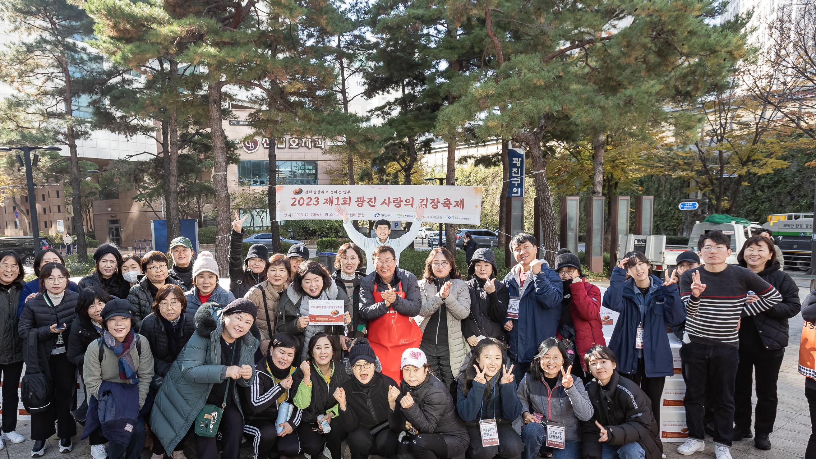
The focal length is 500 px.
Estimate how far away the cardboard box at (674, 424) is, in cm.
456.2
